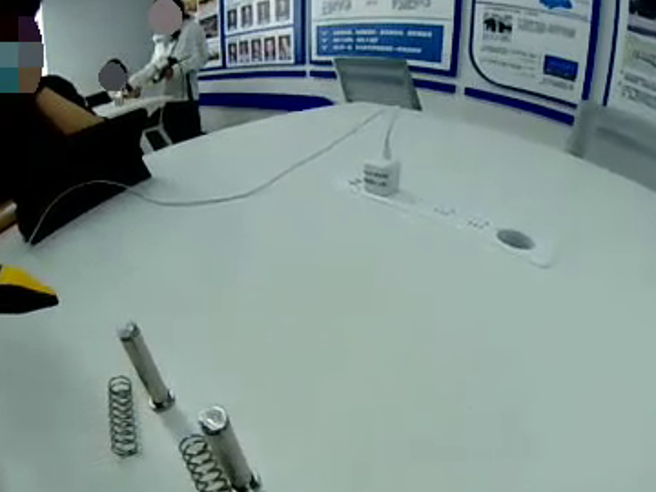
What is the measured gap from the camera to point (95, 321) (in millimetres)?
271

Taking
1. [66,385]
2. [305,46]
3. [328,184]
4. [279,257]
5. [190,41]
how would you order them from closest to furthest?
[66,385], [279,257], [328,184], [190,41], [305,46]

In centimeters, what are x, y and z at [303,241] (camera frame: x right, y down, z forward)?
(-2.3, -0.5, 36.2)

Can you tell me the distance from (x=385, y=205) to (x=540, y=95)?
1783mm

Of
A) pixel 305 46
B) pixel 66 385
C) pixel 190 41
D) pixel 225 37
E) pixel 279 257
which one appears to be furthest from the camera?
pixel 225 37

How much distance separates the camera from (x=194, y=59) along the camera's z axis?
2205 mm

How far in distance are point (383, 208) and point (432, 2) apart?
6.820ft

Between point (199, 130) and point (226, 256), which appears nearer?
point (226, 256)

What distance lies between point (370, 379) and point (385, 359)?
0.065 ft

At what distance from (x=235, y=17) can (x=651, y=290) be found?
365.1 cm

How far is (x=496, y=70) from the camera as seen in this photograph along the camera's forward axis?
5.900 ft

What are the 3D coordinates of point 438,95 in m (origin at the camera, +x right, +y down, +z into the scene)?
(0.628, -0.925, 2.122)

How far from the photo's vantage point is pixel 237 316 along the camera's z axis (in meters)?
0.27

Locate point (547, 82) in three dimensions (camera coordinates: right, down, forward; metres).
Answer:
(1.076, -0.902, 1.625)

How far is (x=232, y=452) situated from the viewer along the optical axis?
13.6 centimetres

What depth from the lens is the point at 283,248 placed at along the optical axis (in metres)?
0.35

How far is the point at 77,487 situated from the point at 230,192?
15.34 inches

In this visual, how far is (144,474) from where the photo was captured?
0.520ft

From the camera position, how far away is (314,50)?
8.538 ft

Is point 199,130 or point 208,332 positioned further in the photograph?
point 199,130

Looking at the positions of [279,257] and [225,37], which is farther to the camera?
[225,37]

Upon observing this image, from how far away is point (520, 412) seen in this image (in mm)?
187

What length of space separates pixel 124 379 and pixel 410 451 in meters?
0.18
